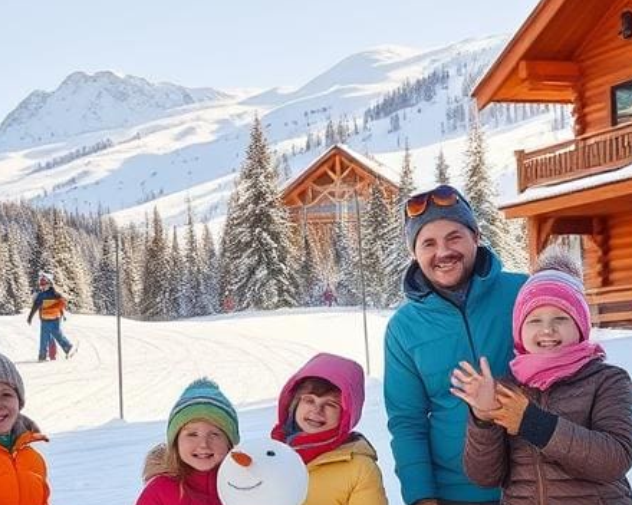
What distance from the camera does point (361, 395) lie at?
341 cm

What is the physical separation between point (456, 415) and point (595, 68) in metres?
19.1

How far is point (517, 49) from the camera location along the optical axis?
67.6 ft

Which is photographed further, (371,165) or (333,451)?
(371,165)

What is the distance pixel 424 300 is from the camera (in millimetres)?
3524

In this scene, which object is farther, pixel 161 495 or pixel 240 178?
pixel 240 178

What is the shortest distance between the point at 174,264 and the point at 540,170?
44.7 meters

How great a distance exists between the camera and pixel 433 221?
11.5 ft

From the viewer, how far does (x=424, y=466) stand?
3.40 meters

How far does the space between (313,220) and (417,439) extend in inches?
1869

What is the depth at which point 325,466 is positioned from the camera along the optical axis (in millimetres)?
3260

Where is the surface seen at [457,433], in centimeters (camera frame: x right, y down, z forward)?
(49, 65, 341)

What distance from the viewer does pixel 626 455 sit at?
287 cm

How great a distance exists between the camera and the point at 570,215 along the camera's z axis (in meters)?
20.9

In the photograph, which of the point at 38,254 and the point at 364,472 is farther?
the point at 38,254

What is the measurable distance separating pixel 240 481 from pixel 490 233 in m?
38.9

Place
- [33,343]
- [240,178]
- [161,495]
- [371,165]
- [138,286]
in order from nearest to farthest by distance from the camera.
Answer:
[161,495] < [33,343] < [240,178] < [371,165] < [138,286]

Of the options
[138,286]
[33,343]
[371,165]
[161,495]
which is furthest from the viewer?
[138,286]

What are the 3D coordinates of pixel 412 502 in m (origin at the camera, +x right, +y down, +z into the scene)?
(0.34, 0.89, 3.36)

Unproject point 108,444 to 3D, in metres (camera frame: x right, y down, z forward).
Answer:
(-2.15, 2.00, 9.52)

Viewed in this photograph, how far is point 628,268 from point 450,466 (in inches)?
712

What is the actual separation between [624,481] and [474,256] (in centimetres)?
93

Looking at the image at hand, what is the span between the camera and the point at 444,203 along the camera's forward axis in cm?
354
